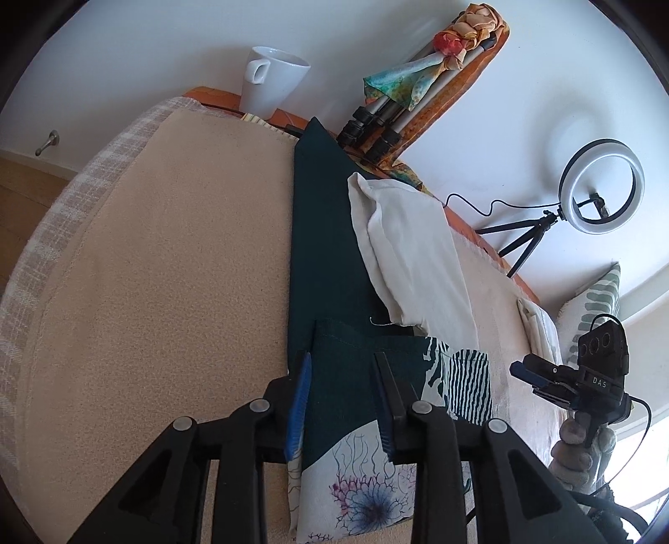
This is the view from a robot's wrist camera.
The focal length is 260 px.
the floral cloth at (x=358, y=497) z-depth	5.2 inches
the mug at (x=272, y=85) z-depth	9.3 inches
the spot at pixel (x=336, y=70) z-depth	10.9 inches
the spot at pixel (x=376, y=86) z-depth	9.6 inches
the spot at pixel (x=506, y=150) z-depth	13.7 inches
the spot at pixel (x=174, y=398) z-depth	4.5 inches
